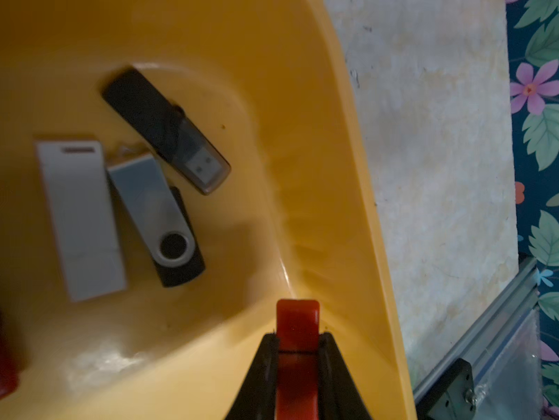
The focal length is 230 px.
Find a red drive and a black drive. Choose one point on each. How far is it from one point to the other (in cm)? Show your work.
Red drive: at (297, 319), depth ≈ 8.6 cm
Black drive: at (147, 109), depth ≈ 9.7 cm
Offset in the image plane ≈ 9.8 cm
Depth offset = 9.7 - 8.6 = 1.1 cm
Straight-line distance = √(offset in the image plane² + depth offset²) = √(9.8² + 1.1²) = 9.9 cm
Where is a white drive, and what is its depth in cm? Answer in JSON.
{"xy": [80, 218], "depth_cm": 8.8}
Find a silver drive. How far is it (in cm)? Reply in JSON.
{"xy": [150, 203], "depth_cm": 9.7}
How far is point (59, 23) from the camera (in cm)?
8.1
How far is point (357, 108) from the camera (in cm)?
16.8
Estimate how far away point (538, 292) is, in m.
0.363
